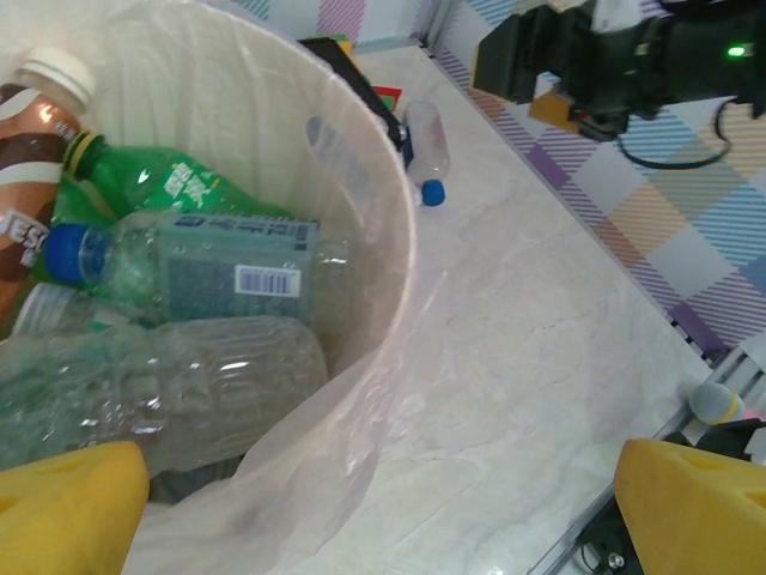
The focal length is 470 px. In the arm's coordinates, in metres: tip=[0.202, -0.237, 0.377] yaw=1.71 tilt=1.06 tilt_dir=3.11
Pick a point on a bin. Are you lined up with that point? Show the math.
Bin: at (198, 80)
Spot straight below the gripper: (310, 520)
Offset right in the picture ≈ -0.084 m
Offset up in the picture ≈ 0.246 m
Picture right, in the arm's axes = (cos(yaw), sin(yaw)) = (cos(1.71), sin(1.71)) = (-0.139, 0.990)
Picture up, in the arm's axes = (-sin(yaw), cos(yaw)) = (-0.990, -0.139)
Move = offset right × picture right + offset up × picture up = -0.084 × (-0.139, 0.990) + 0.246 × (-0.990, -0.139) = (-0.232, -0.117) m
Goal = tip + move = (0.202, -0.237) + (-0.232, -0.117) = (-0.030, -0.354) m
Length of the move = √((-0.232)² + (-0.117)²) = 0.260 m
Lined up (within 0.02 m)? 0.260 ≥ 0.02, so no
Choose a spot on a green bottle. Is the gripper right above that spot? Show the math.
Green bottle: at (137, 179)
Spot straight below the gripper: (310, 520)
Offset right in the picture ≈ -0.109 m
Offset up in the picture ≈ 0.192 m
Picture right, in the arm's axes = (cos(yaw), sin(yaw)) = (cos(1.71), sin(1.71)) = (-0.139, 0.990)
Picture up, in the arm's axes = (-sin(yaw), cos(yaw)) = (-0.990, -0.139)
Move = offset right × picture right + offset up × picture up = -0.109 × (-0.139, 0.990) + 0.192 × (-0.990, -0.139) = (-0.175, -0.135) m
Goal = tip + move = (0.202, -0.237) + (-0.175, -0.135) = (0.027, -0.372) m
Length of the move = √((-0.175)² + (-0.135)²) = 0.221 m
Lined up (within 0.02 m)? 0.221 ≥ 0.02, so no
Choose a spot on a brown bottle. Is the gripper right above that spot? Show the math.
Brown bottle: at (41, 107)
Spot straight below the gripper: (310, 520)
Offset right in the picture ≈ -0.146 m
Offset up in the picture ≈ 0.183 m
Picture right, in the arm's axes = (cos(yaw), sin(yaw)) = (cos(1.71), sin(1.71)) = (-0.139, 0.990)
Picture up, in the arm's axes = (-sin(yaw), cos(yaw)) = (-0.990, -0.139)
Move = offset right × picture right + offset up × picture up = -0.146 × (-0.139, 0.990) + 0.183 × (-0.990, -0.139) = (-0.161, -0.170) m
Goal = tip + move = (0.202, -0.237) + (-0.161, -0.170) = (0.041, -0.407) m
Length of the move = √((-0.161)² + (-0.170)²) = 0.234 m
Lined up (within 0.02 m)? 0.234 ≥ 0.02, so no
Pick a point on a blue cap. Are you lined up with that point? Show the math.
Blue cap: at (76, 246)
Spot straight below the gripper: (310, 520)
Offset right in the picture ≈ -0.124 m
Offset up in the picture ≈ 0.133 m
Picture right, in the arm's axes = (cos(yaw), sin(yaw)) = (cos(1.71), sin(1.71)) = (-0.139, 0.990)
Picture up, in the arm's axes = (-sin(yaw), cos(yaw)) = (-0.990, -0.139)
Move = offset right × picture right + offset up × picture up = -0.124 × (-0.139, 0.990) + 0.133 × (-0.990, -0.139) = (-0.114, -0.141) m
Goal = tip + move = (0.202, -0.237) + (-0.114, -0.141) = (0.088, -0.378) m
Length of the move = √((-0.114)² + (-0.141)²) = 0.181 m
Lined up (within 0.02 m)? 0.181 ≥ 0.02, so no
